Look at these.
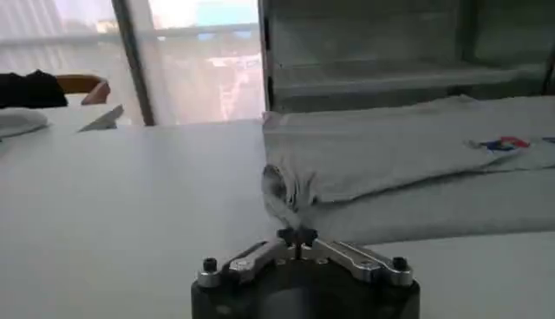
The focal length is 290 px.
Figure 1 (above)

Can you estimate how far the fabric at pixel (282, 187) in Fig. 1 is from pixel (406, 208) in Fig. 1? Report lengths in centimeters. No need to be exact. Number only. 12
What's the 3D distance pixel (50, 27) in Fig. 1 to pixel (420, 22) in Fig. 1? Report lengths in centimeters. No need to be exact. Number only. 181
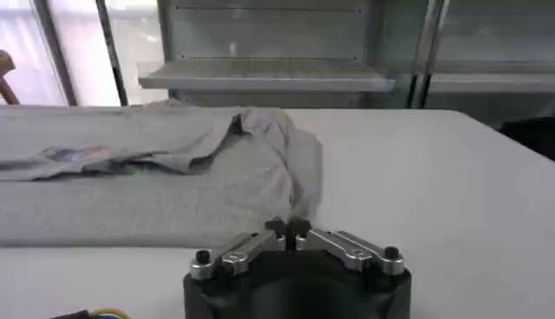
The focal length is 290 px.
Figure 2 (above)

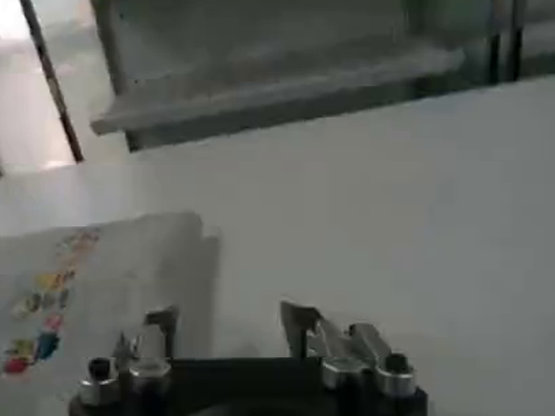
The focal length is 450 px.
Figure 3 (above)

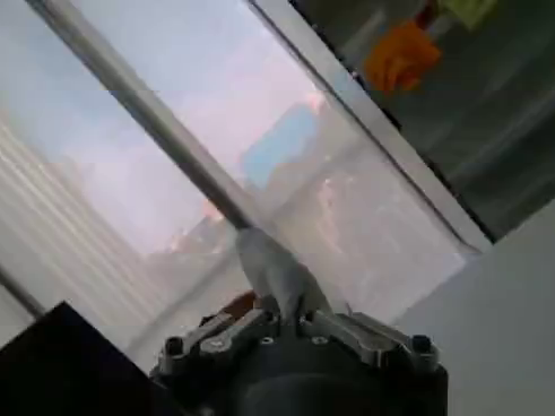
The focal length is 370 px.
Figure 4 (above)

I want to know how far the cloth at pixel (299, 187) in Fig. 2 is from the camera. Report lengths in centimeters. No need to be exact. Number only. 28
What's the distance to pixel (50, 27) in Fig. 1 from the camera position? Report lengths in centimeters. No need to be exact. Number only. 144
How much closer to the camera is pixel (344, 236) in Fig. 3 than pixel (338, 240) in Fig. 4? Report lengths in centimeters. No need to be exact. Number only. 146
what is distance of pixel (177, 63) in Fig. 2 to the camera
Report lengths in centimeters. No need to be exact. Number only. 122
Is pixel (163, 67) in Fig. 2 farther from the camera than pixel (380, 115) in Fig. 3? yes
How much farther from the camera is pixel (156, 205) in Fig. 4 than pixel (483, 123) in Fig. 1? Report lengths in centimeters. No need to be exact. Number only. 142
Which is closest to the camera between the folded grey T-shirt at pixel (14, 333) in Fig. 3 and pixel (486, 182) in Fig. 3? folded grey T-shirt at pixel (14, 333) in Fig. 3
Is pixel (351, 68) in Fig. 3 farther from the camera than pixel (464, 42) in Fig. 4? no
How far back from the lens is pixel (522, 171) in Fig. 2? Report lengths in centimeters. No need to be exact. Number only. 32
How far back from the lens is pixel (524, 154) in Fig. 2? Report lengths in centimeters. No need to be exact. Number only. 36
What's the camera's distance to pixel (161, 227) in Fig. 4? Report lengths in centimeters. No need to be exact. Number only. 186
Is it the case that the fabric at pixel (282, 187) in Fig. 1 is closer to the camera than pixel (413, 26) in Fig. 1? yes
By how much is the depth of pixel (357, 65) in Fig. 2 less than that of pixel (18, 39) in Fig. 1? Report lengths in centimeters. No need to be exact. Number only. 22
